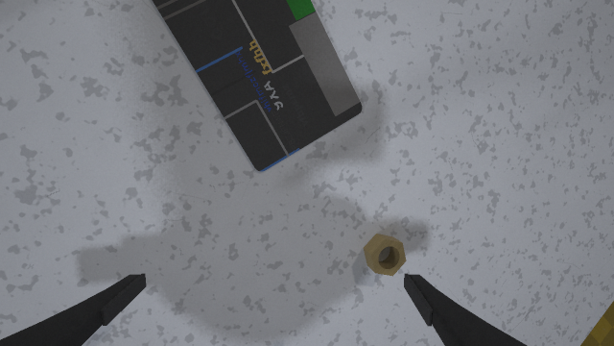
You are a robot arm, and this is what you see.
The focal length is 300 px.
Query: Depth check: which is nearer the camera, the point at column 570, row 300 or the nut seen at column 391, row 258?
Result: The closer one is the nut seen at column 391, row 258.
Query: Depth check: which is nearer the camera, the point at column 527, row 218 or the point at column 37, row 321?
Result: The closer one is the point at column 37, row 321.
Query: Depth check: which is nearer the camera, the point at column 471, row 0 or the card seen at column 265, row 71?
Result: The closer one is the card seen at column 265, row 71.
Query: Depth check: which is nearer the camera, the point at column 551, row 247 or the point at column 384, row 243?
Result: The closer one is the point at column 384, row 243.
Query: Camera-to-point at column 219, row 330 range?
Result: Roughly 128 mm from the viewpoint.
Query: Estimate, in the real 3D scene, the distance from the nut seen at column 391, row 258 to the card seen at column 265, row 71.
Result: About 101 mm apart.
Query: Estimate the real-world distance between the point at column 527, row 218 and the point at column 37, row 321.
Result: It comes to 228 mm.
Query: Quick check: how far is the point at column 471, row 0 from the point at column 551, row 247?
Result: Around 141 mm.
